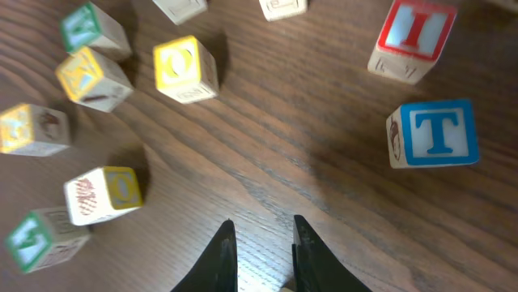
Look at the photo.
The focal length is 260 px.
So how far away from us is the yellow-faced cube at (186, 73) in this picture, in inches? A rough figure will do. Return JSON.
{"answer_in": 6}

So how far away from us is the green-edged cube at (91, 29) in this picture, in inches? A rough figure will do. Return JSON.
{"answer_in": 7}

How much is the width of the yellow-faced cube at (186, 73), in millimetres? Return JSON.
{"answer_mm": 40}

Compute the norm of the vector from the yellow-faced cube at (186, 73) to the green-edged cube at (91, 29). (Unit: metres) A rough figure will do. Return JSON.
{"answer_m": 0.09}

